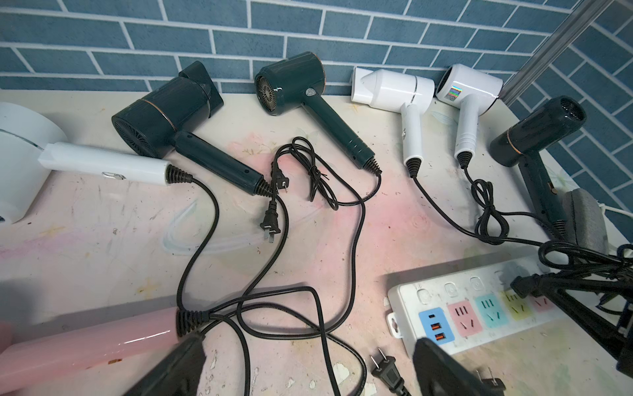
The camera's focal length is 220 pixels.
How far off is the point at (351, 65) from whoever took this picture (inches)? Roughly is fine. Approximately 18 inches
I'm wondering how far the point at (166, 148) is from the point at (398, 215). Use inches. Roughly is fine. Approximately 14 inches
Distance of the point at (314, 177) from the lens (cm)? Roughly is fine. Approximately 34 centimeters
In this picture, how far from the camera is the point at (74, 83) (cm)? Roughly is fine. Approximately 35 centimeters
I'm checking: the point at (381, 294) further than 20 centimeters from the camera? Yes
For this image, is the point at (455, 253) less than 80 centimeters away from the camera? Yes
